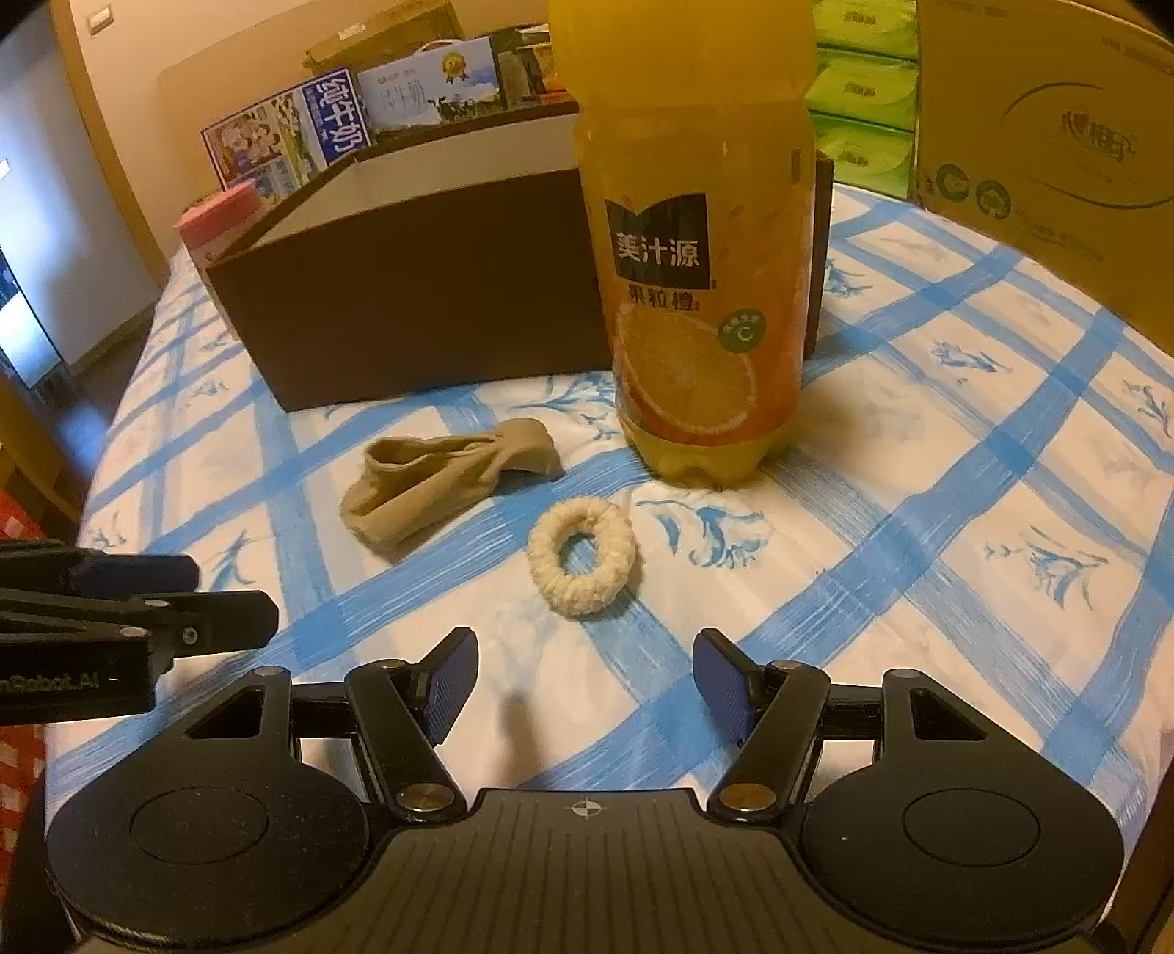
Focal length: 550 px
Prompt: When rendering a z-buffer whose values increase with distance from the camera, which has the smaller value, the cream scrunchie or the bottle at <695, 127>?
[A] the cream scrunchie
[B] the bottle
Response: [B] the bottle

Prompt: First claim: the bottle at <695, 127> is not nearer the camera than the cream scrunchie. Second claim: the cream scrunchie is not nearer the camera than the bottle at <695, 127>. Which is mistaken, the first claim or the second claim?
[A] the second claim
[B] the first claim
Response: [B] the first claim

